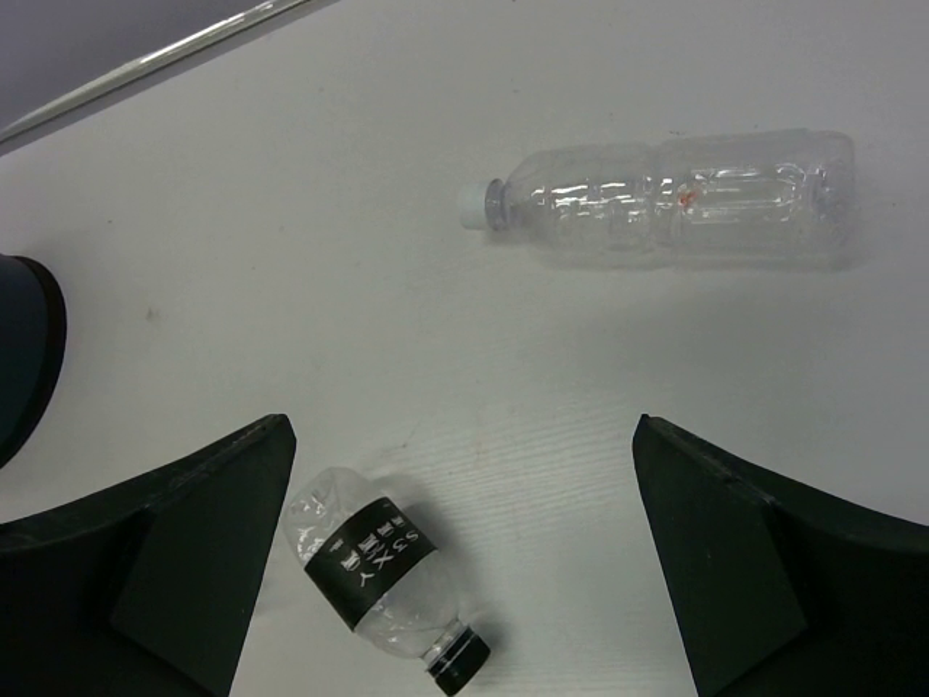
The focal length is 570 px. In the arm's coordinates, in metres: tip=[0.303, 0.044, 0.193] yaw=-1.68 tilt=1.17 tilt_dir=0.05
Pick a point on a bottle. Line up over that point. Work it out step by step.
Bottle: at (372, 562)
Where the gripper would land: (584, 473)
Offset right in the picture ~ -0.102 m
Offset up in the picture ~ -0.047 m
Picture right, in the arm's axes = (cos(yaw), sin(yaw)) = (cos(-1.68), sin(-1.68)) = (-0.109, -0.994)
Picture up, in the arm's axes = (-sin(yaw), cos(yaw)) = (0.994, -0.109)
Move = offset right * picture right + offset up * picture up = -0.102 * (-0.109, -0.994) + (-0.047) * (0.994, -0.109) = (-0.036, 0.107) m
Target = tip + move = (0.303, 0.044) + (-0.036, 0.107) = (0.267, 0.151) m
Length of the move = sqrt((-0.036)**2 + 0.107**2) = 0.113 m
Lined up to begin with (within 0.02 m)? 0.113 >= 0.02, so no
